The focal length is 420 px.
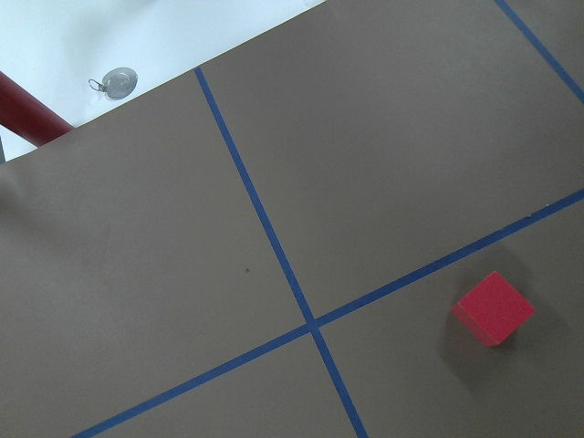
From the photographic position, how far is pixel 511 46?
1.753 feet

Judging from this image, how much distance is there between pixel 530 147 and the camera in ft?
1.613

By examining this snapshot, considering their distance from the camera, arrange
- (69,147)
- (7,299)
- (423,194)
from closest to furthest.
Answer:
(423,194), (7,299), (69,147)

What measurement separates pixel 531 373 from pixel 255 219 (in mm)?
341

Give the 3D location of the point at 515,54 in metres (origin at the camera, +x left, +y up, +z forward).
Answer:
(-0.280, 0.209, 0.530)

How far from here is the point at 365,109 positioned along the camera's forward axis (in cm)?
54.5

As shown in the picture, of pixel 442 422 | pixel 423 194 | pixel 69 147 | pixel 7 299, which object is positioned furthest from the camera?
pixel 69 147

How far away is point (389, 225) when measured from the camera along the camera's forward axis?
49.4 centimetres

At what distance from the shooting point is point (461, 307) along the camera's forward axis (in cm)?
40.7

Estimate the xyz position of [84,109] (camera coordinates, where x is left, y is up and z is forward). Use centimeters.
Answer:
(33.2, 17.7, 67.6)

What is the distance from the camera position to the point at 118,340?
1.678 feet

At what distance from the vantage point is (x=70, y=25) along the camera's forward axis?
2.416 ft

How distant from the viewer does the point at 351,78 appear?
562 millimetres

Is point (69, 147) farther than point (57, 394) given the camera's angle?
Yes

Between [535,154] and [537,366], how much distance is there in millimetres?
234

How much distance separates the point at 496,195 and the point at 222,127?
0.355 meters

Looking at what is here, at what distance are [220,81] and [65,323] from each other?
0.380m

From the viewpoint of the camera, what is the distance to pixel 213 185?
21.70 inches

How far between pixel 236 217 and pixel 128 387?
235 mm

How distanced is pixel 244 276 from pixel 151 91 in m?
0.313

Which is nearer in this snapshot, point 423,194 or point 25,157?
point 423,194

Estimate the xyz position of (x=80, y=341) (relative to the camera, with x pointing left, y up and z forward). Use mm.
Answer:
(259, -149, 520)

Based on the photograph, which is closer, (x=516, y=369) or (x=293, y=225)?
(x=516, y=369)
